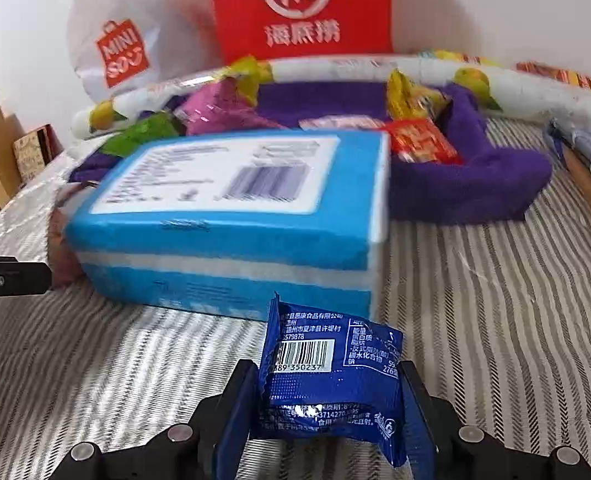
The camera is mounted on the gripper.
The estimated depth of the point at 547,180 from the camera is 16.5 centimeters.
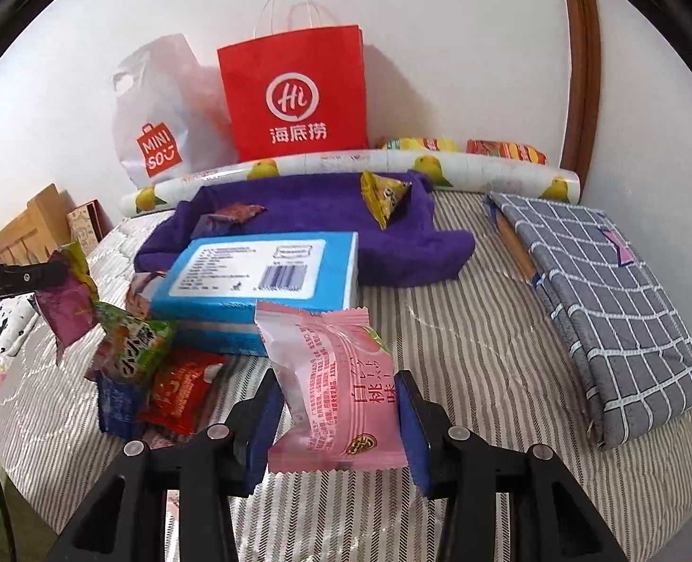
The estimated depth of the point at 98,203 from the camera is 62.3 centimeters.
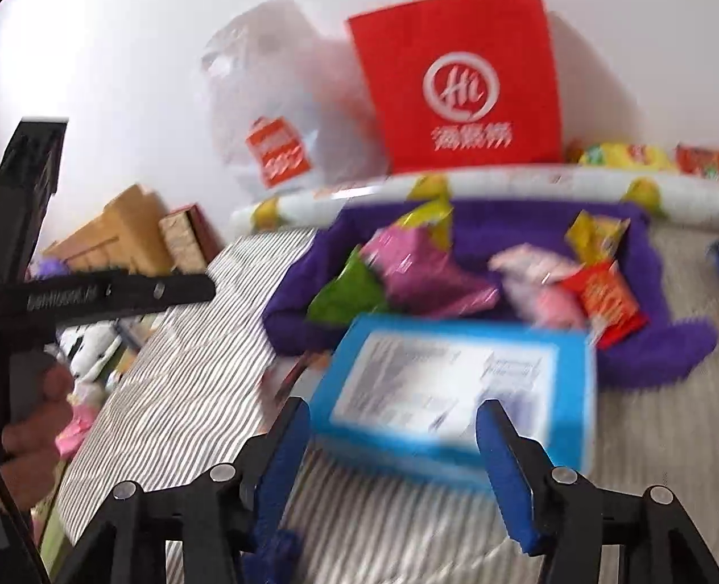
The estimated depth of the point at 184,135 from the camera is 67.0 centimeters.
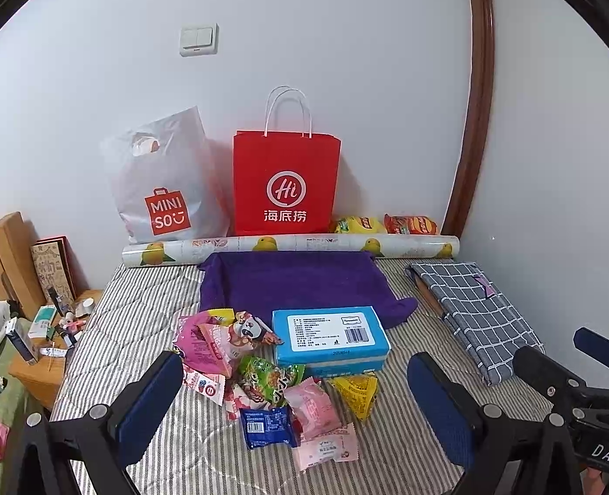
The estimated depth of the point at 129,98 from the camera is 48.2 centimeters.
